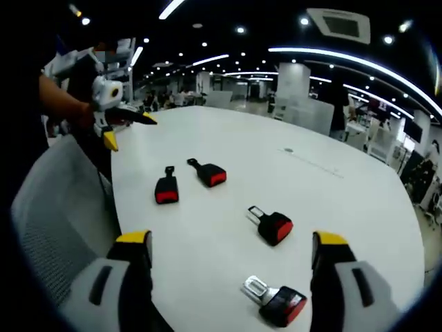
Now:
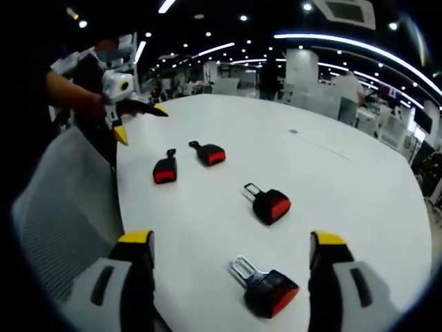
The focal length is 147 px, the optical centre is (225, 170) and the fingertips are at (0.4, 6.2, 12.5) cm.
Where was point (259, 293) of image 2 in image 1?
[273, 308]
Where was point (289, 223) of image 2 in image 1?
[292, 244]
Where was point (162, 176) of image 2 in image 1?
[164, 197]
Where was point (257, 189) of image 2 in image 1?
[261, 212]
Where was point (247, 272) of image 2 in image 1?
[260, 290]
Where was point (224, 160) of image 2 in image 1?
[224, 181]
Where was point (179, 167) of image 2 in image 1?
[179, 187]
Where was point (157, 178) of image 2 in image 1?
[159, 199]
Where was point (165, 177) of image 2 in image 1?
[167, 198]
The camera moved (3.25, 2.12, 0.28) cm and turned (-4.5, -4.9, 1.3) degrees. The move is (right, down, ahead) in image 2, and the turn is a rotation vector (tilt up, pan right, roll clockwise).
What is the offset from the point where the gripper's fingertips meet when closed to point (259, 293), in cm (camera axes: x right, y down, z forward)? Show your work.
Same point in image 1: (273, 308)
Lens distortion: too large to triangulate
Estimated depth ≈ 10.6 cm
Right of the camera ≈ 3.4 cm
Down from the camera ≈ 12.4 cm
Offset = (right, down, depth) - fingertips = (3.4, 12.4, 10.6) - (0.4, 6.2, 12.5) = (3.0, 6.2, -1.9) cm
Between the fingers? no
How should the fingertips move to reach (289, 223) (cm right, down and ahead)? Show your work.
Same point in image 1: (292, 244)
Lens distortion: too large to triangulate
Estimated depth ≈ 20.3 cm
Right of the camera ≈ 10.0 cm
Down from the camera ≈ 8.3 cm
Offset = (right, down, depth) - fingertips = (10.0, 8.3, 20.3) - (0.4, 6.2, 12.5) = (9.6, 2.1, 7.8) cm
Between the fingers? no
